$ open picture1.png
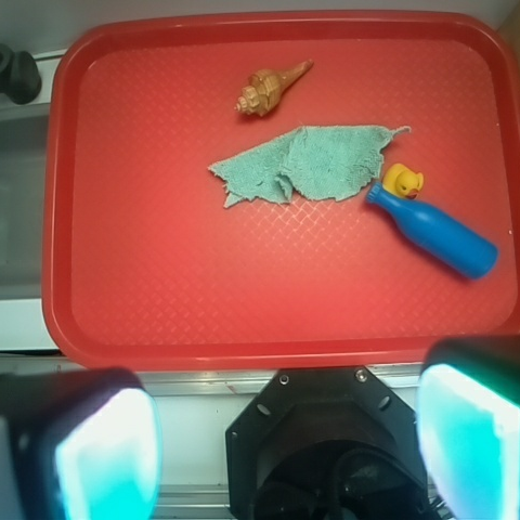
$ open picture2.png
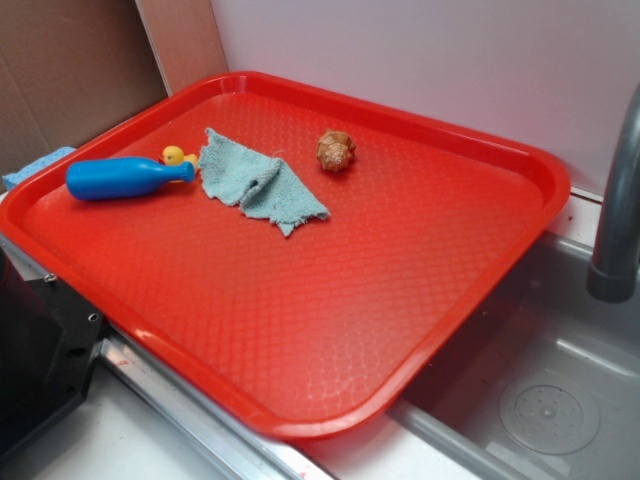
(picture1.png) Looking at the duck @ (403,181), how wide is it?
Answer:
Approximately 0.032 meters.
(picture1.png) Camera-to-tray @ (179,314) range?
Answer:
Approximately 0.300 meters.
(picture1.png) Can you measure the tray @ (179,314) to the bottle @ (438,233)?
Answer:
Approximately 0.221 meters.
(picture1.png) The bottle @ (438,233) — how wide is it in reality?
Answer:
Approximately 0.032 meters.
